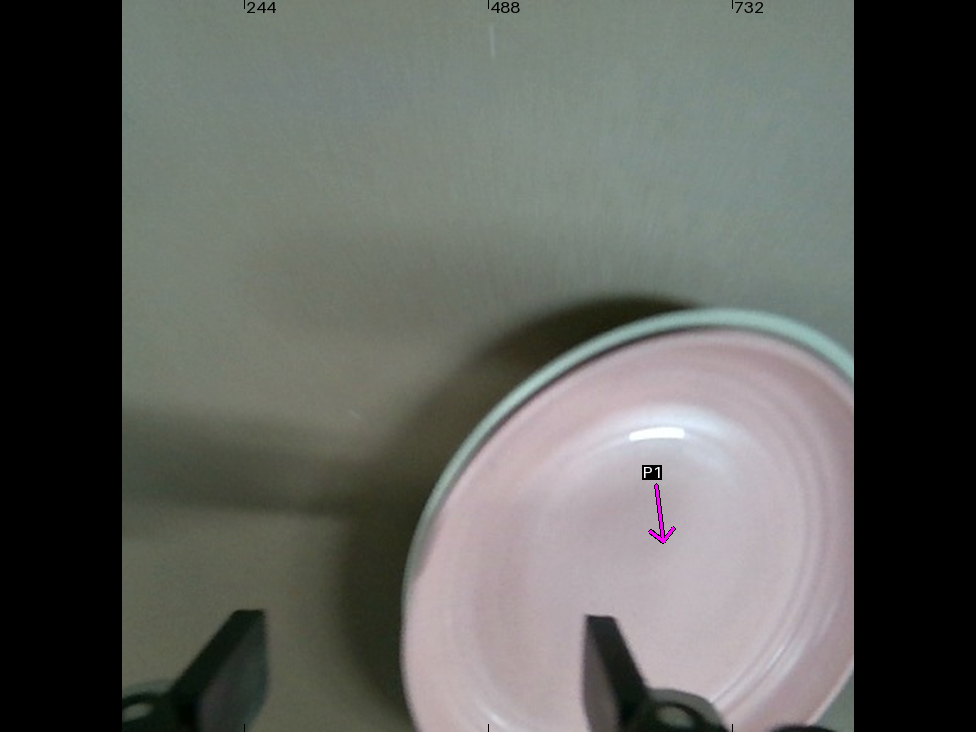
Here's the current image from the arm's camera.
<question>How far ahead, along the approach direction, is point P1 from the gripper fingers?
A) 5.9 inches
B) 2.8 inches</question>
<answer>B)</answer>
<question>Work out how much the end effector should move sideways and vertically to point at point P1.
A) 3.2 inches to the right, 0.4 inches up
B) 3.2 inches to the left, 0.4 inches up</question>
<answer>A)</answer>
